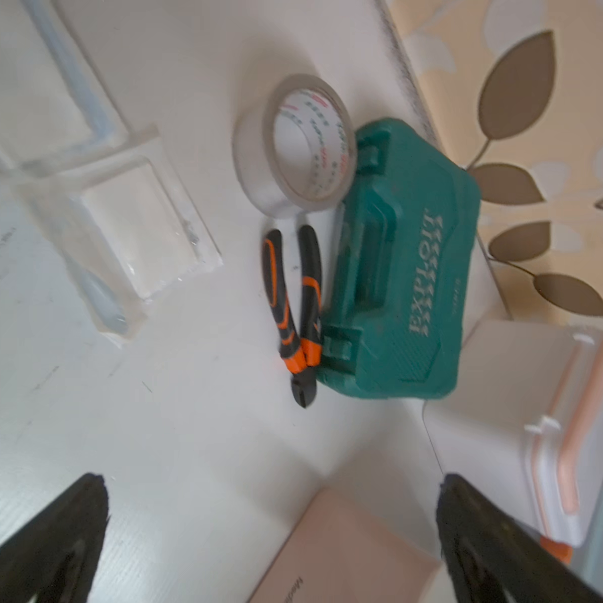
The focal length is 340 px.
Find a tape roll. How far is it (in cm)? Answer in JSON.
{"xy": [292, 132], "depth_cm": 30.6}
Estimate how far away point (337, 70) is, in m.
0.33
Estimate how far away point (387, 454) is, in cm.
41.6
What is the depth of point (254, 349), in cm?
29.6
